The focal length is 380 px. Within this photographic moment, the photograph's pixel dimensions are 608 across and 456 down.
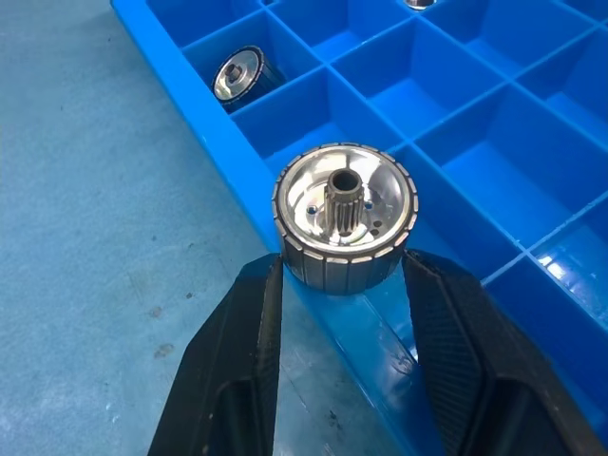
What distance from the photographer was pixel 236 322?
0.241 ft

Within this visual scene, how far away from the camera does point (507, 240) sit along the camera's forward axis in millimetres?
116

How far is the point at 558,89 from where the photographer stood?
170mm

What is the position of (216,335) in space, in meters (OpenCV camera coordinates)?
(-0.017, 0.019, 0.071)

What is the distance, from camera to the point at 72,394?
0.486ft

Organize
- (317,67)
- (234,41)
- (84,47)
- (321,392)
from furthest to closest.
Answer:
(84,47), (234,41), (317,67), (321,392)

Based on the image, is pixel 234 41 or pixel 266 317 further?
pixel 234 41

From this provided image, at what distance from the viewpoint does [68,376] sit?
0.498ft

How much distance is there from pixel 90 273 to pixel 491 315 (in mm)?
170

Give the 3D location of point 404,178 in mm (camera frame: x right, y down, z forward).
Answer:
(27, -15, 102)

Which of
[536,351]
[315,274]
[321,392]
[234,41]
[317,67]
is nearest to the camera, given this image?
[536,351]

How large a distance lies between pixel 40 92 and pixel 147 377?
21.0cm

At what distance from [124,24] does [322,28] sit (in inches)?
4.01

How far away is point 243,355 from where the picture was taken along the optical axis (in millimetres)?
66

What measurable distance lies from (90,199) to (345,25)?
0.170 meters

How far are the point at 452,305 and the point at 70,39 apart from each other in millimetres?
315

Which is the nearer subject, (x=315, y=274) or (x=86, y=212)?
(x=315, y=274)

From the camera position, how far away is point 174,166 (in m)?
0.195

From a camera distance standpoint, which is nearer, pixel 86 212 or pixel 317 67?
pixel 317 67

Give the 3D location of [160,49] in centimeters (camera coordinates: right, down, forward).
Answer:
(-6.4, -8.2, 16.3)

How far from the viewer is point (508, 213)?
15.4 cm

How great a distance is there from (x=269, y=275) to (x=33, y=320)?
138mm

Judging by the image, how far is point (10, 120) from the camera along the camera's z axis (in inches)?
9.19
